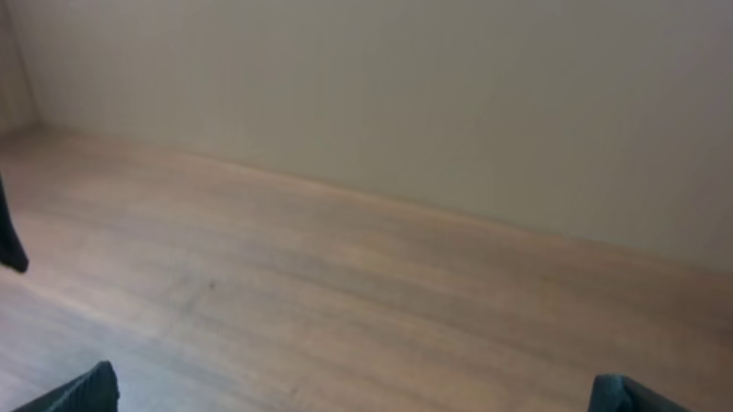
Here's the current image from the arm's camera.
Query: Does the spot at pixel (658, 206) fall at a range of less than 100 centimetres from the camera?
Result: Yep.
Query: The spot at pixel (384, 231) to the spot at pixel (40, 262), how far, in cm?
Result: Around 42.7 centimetres.
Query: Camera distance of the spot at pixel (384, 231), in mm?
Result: Approximately 675 millimetres.
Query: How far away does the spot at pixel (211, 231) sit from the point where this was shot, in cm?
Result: The depth is 66.4 centimetres.
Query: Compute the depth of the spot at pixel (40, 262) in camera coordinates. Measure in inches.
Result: That's 23.3 inches.
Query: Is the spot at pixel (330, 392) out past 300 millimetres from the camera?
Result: Yep.
